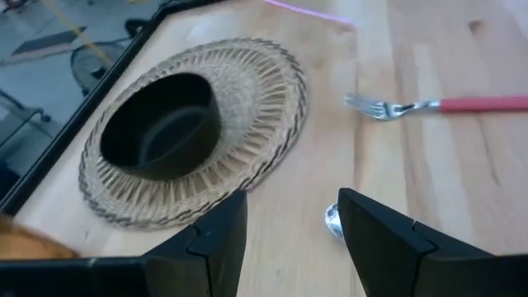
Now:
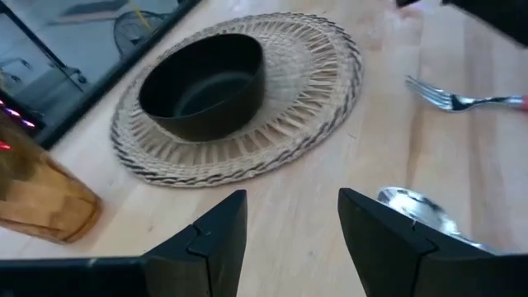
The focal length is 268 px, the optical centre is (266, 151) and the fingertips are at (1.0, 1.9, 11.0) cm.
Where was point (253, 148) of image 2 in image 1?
[217, 179]
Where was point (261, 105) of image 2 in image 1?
[220, 136]
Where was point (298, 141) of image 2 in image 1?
[256, 167]
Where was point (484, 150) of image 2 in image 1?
[415, 152]
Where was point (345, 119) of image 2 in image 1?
[296, 139]
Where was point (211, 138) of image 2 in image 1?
[177, 175]
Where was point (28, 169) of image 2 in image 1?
out of view
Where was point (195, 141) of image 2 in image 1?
[163, 180]
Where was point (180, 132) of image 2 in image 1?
[147, 173]
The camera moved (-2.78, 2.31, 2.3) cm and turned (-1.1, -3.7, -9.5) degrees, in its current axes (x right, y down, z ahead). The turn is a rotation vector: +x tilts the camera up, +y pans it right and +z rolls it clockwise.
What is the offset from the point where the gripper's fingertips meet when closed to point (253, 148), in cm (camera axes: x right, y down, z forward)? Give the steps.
Match in image 1: (217, 179)
Lens distortion: small
Without the rotation = (217, 179) rotated by (1.1, 3.7, 9.5) degrees = (231, 167)
Parallax in x = 231 - 253 = -22 px
Pixels from centre = 231 - 266 = -35 px
Depth = (focal length × move right - pixels from centre × move ahead) / parallax = (268 × (-2.78) - (-35) × 2.3) / (-22) = (-745.04 - (-80.5)) / (-22) = -664.54 / (-22) = 30.2 cm
Right of the camera = (x - centre x) × depth / focal length = (253 - 266) × 30.2 / 268 = -1.5 cm
Down from the camera = (y - centre y) × depth / focal length = (148 - 151) × 30.2 / 268 = -0.3 cm
Offset = (right, down, depth) - fingertips = (-1.5, -0.3, 30.2) - (1.0, 1.9, 11.0) = (-2.5, -2.2, 19.2) cm
Between the fingers? no
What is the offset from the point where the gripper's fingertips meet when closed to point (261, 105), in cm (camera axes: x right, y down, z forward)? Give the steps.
Match in image 1: (220, 136)
Lens distortion: small
Without the rotation = (220, 136) rotated by (1.1, 3.7, 9.5) degrees = (241, 125)
Parallax in x = 241 - 261 = -20 px
Pixels from centre = 241 - 266 = -25 px
Depth = (focal length × move right - pixels from centre × move ahead) / parallax = (268 × (-2.78) - (-25) × 2.3) / (-20) = (-745.04 - (-57.5)) / (-20) = -687.54 / (-20) = 34.4 cm
Right of the camera ≈ -0.5 cm
Down from the camera ≈ -6.0 cm
Offset = (right, down, depth) - fingertips = (-0.5, -6.0, 34.4) - (1.0, 1.9, 11.0) = (-1.5, -7.9, 23.4) cm
Between the fingers? no
